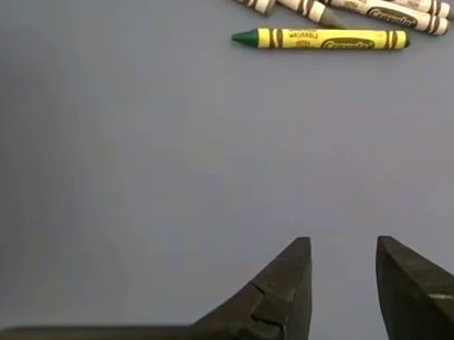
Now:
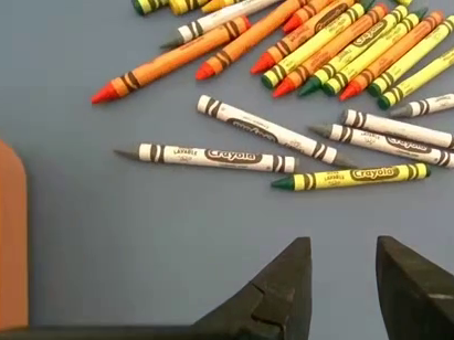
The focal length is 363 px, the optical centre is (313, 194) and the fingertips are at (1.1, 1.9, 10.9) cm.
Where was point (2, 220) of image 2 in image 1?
out of view
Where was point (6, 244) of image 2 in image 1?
out of view
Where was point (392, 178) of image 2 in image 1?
[368, 46]
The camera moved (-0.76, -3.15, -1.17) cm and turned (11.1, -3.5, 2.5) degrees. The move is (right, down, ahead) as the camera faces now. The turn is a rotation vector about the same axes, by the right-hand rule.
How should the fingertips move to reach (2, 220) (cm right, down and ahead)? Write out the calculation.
In image 1: out of view, so can't triangulate
Estimated depth ~ 13.3 cm
Right of the camera ~ -11.6 cm
Down from the camera ~ 1.0 cm
From the fingertips = (right, down, depth) - fingertips = (-11.6, 1.0, 13.3) - (1.1, 1.9, 10.9) = (-12.7, -0.9, 2.4) cm
Would the fingertips close on that exact spot? no
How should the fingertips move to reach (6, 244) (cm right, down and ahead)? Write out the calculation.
In image 1: out of view, so can't triangulate
Estimated depth ~ 13.5 cm
Right of the camera ~ -11.6 cm
Down from the camera ~ 1.9 cm
From the fingertips = (right, down, depth) - fingertips = (-11.6, 1.9, 13.5) - (1.1, 1.9, 10.9) = (-12.7, 0.0, 2.6) cm
Would the fingertips close on that exact spot? no
